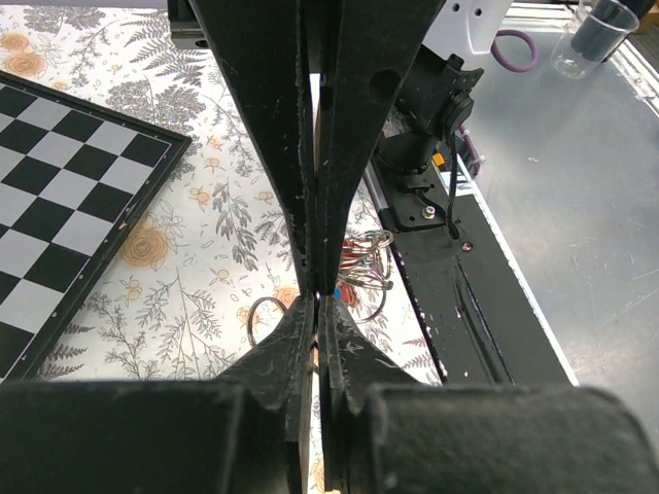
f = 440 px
Would you say the surface at (x=519, y=98) is behind the surface at (x=487, y=213), depth-wise, from the camera's view?
Yes.
Please tell me whether the surface at (x=511, y=41) or the surface at (x=528, y=330) is farther from the camera.
surface at (x=511, y=41)
What's the camera depth reading for the surface at (x=450, y=268) (cm)? Just the number.
45
I want to know how far the surface at (x=144, y=82) is from the camera. Answer in cm. Just the number.
51
